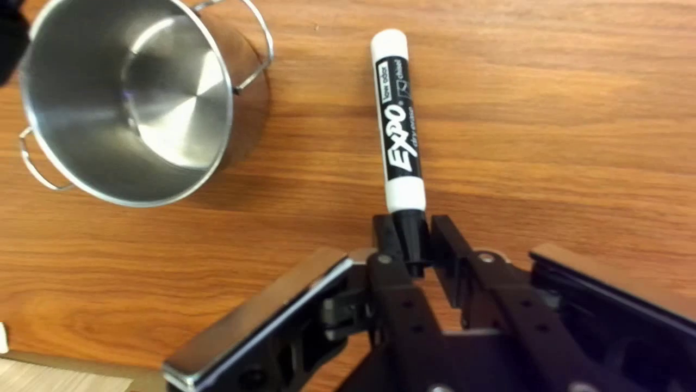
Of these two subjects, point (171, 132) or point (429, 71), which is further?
point (171, 132)

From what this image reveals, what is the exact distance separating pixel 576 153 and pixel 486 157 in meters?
0.049

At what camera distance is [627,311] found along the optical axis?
0.329ft

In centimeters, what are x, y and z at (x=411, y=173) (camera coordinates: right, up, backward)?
(2.7, 1.0, -17.3)

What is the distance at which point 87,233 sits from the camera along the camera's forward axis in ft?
0.904

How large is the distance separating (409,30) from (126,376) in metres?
0.309

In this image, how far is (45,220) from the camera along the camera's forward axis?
0.907 ft

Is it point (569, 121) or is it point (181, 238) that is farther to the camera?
point (181, 238)

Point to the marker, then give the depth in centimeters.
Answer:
(400, 120), 18.1 centimeters

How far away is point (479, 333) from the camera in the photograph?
0.304 ft

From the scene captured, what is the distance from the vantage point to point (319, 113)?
0.234 meters

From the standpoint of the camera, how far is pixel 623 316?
10.2cm

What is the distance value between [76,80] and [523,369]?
0.763 feet

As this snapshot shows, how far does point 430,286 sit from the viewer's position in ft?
0.834

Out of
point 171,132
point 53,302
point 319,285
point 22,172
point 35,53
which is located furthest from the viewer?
point 53,302

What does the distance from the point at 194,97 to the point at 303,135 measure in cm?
6.9

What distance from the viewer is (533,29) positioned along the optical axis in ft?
0.686

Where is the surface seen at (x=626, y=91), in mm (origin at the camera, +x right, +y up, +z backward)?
(148, 56, -212)

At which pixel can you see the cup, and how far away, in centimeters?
(81,135), 20.3 centimeters
